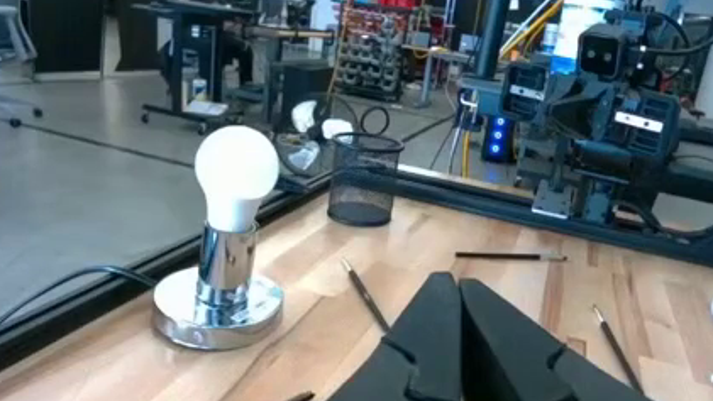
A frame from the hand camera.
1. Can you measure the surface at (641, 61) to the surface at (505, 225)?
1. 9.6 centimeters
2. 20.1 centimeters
2.
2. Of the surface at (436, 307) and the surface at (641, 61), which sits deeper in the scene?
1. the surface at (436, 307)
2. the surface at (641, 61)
2.
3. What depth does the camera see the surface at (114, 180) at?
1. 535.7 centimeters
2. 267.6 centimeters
2.
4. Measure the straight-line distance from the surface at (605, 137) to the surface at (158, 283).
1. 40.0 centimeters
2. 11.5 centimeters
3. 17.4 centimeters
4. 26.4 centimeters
1.
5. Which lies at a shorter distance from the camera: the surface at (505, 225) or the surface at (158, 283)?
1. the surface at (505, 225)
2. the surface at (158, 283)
2.
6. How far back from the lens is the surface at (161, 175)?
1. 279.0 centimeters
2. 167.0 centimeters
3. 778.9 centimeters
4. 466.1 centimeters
1.
